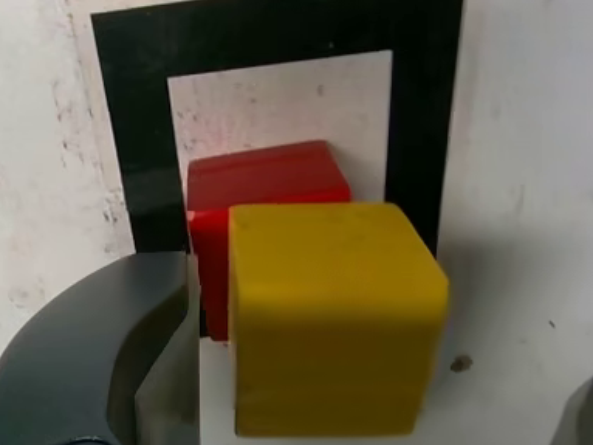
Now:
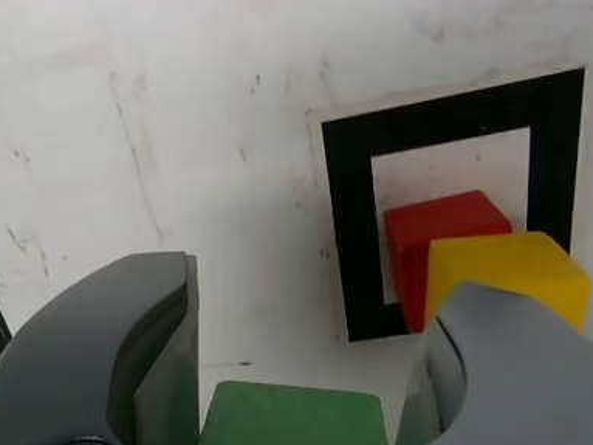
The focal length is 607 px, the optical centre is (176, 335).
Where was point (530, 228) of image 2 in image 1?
[386, 200]
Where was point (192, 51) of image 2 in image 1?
out of view
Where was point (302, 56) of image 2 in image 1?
out of view
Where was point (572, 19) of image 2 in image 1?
out of view
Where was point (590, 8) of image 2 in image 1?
out of view
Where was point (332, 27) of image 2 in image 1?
out of view
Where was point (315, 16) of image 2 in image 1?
out of view
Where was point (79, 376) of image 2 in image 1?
on the gripper
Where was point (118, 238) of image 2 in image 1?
out of view
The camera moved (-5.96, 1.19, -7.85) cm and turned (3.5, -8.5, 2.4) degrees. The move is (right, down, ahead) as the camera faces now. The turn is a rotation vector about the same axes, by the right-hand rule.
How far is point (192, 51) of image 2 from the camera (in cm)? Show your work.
Same point in image 1: out of view, so can't triangulate
Estimated depth ~ 23.2 cm
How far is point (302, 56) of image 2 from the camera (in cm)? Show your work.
Same point in image 1: out of view, so can't triangulate
Estimated depth ~ 22.8 cm
